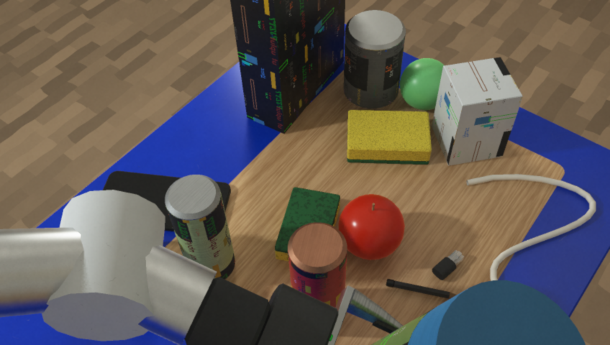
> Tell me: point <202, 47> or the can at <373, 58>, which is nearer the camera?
The closer one is the can at <373, 58>.
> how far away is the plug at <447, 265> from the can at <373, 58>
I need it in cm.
I get 26.3cm.
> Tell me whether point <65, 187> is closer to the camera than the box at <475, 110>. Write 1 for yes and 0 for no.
0
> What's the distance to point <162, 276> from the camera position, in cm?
Somewhere near 42.9cm.
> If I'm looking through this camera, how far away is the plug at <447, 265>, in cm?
The plug at <447, 265> sits about 69.6cm away.
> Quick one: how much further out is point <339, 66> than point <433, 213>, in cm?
Approximately 15.5cm.
